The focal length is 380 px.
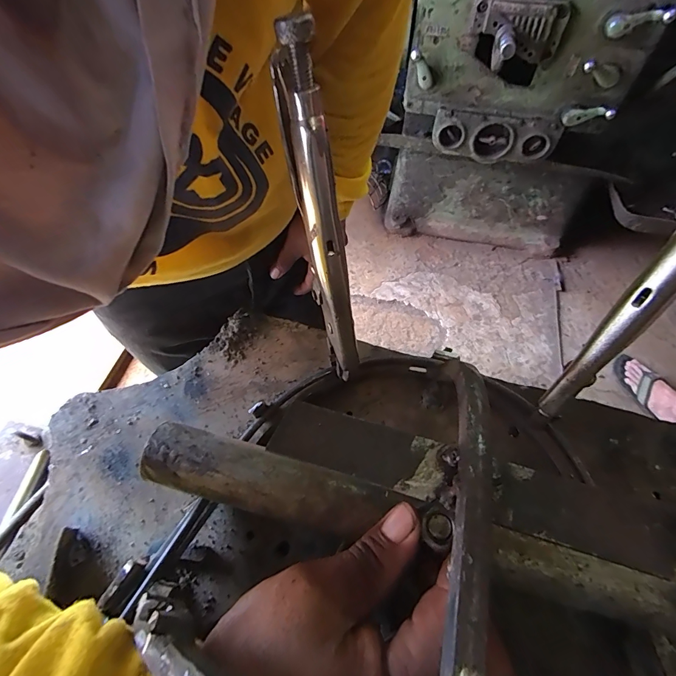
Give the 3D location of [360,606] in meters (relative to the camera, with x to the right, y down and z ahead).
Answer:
(0.008, 0.100, 0.143)

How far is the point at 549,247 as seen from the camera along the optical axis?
1405 millimetres

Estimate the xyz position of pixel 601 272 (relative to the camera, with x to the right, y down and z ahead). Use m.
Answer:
(0.959, -0.240, 1.387)

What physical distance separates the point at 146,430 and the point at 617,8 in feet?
3.94

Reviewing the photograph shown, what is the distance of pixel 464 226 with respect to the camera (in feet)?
4.87

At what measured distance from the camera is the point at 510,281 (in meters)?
1.40

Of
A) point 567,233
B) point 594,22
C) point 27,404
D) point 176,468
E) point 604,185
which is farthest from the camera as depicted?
point 567,233

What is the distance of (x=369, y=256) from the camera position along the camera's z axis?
146.4cm

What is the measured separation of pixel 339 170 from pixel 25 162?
0.32 metres

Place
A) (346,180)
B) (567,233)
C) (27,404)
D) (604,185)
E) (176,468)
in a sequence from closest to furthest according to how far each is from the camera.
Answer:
(176,468)
(346,180)
(27,404)
(604,185)
(567,233)

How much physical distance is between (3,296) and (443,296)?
4.281ft

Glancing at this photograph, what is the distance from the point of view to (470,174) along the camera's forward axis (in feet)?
4.34

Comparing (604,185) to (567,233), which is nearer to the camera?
(604,185)

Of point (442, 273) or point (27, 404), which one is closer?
point (27, 404)

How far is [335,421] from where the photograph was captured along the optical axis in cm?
15.7

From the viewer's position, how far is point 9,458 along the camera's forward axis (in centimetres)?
54.0

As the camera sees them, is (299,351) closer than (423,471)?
No

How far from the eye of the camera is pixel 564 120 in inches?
39.67

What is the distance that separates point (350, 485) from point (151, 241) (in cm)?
15.1

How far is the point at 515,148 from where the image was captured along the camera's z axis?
3.642 feet

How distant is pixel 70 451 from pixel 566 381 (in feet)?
0.96

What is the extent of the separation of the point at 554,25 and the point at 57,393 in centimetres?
126.5

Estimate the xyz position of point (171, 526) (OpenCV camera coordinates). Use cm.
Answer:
(-9.8, 11.1, 22.4)
